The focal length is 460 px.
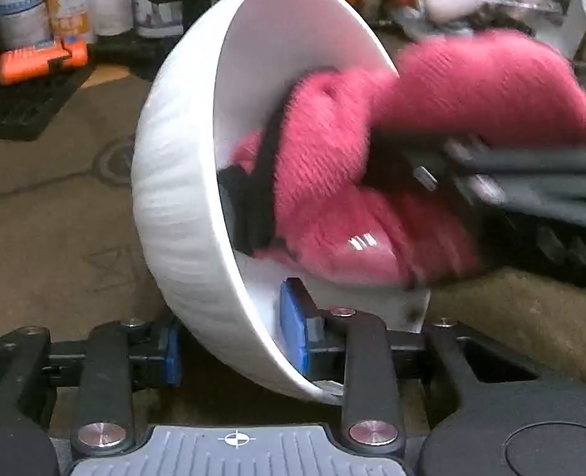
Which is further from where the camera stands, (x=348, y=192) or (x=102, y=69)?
(x=102, y=69)

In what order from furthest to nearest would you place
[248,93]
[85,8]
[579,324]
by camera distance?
1. [85,8]
2. [579,324]
3. [248,93]

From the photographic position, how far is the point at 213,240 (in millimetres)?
83

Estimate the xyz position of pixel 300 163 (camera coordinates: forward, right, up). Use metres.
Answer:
(0.135, 0.002, 0.022)

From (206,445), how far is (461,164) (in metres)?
0.095

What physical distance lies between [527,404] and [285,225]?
0.092 m

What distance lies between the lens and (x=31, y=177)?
0.716 ft

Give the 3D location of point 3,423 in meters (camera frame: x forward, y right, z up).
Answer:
(0.056, -0.043, -0.030)

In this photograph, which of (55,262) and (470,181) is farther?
(55,262)

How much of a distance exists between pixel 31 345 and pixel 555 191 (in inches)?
4.86

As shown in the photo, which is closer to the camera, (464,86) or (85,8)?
(464,86)

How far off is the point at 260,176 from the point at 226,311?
2.32 inches

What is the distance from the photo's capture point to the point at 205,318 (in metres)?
0.095

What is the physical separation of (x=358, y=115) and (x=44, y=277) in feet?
0.477

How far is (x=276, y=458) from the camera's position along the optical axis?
58 mm

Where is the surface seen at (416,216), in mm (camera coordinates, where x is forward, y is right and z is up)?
(145, 40, 6)

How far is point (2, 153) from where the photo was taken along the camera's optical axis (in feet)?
0.750

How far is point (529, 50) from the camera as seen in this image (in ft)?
0.370

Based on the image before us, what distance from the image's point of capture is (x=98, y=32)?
310mm

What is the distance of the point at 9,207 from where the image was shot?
0.202m

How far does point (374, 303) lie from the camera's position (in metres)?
0.167

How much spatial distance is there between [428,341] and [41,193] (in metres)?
0.200

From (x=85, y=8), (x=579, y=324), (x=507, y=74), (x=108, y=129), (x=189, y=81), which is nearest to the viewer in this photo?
(x=189, y=81)
